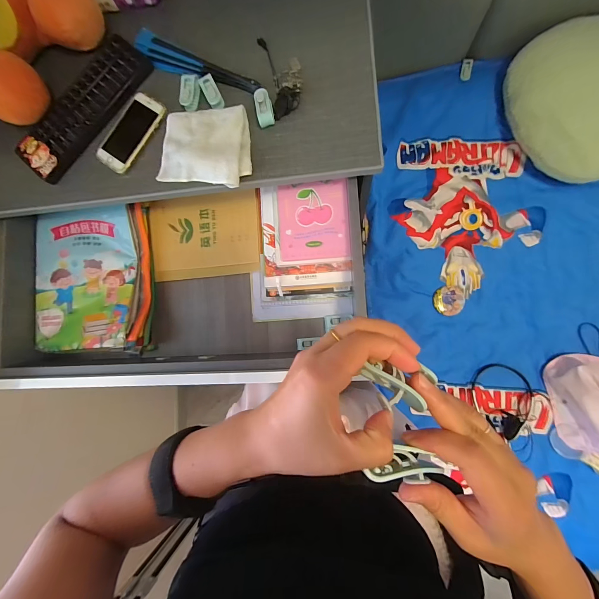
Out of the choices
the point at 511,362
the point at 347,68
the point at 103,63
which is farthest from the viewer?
the point at 511,362

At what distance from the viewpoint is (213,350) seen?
642 millimetres

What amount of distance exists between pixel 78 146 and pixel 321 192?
1.442ft

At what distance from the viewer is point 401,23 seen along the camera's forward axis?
0.630 metres

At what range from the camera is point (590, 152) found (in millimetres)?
620

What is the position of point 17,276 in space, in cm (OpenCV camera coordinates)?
(-57.3, -4.7, 60.2)

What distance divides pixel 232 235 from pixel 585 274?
817mm

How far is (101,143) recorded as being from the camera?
1.713ft

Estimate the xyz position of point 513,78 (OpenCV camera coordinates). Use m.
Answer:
(0.480, -0.496, 0.666)

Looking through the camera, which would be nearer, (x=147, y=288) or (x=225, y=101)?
(x=225, y=101)

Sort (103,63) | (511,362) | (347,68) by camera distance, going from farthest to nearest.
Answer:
(511,362) > (103,63) > (347,68)

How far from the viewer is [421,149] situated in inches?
29.24

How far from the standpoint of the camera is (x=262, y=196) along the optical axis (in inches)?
22.92

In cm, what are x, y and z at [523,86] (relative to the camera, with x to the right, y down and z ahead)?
(49.1, -46.7, 65.1)

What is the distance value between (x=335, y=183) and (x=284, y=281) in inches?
7.97

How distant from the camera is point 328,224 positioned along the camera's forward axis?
1.763 ft

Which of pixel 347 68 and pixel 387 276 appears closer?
pixel 347 68

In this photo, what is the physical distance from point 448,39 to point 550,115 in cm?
28.0

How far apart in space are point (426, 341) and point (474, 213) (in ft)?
1.088

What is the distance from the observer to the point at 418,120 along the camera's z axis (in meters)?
0.753

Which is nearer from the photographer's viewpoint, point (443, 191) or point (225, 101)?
point (225, 101)

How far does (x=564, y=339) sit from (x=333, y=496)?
0.650 meters

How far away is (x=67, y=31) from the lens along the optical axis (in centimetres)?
48.9
